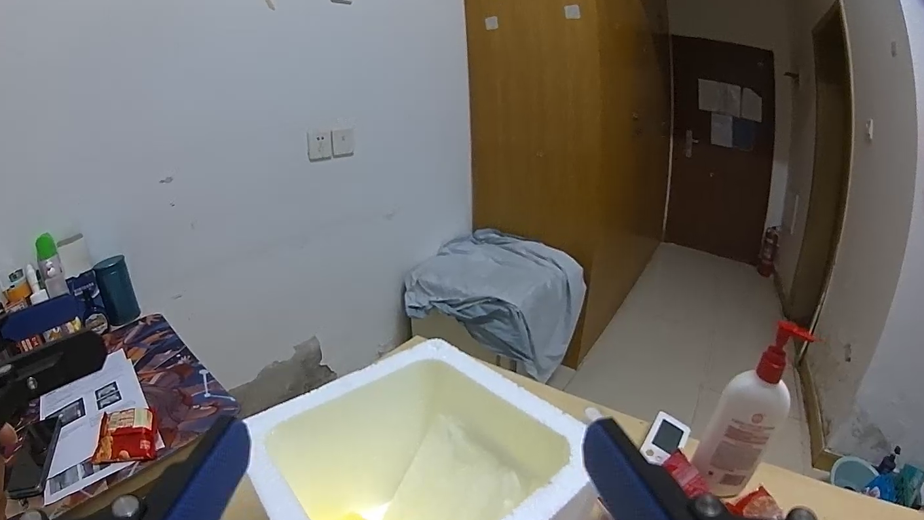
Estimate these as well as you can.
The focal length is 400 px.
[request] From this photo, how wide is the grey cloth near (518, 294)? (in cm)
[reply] 64.2
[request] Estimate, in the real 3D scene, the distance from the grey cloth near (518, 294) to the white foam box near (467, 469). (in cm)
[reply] 108.5
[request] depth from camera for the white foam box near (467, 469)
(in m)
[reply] 0.280
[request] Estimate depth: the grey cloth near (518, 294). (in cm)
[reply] 131.0
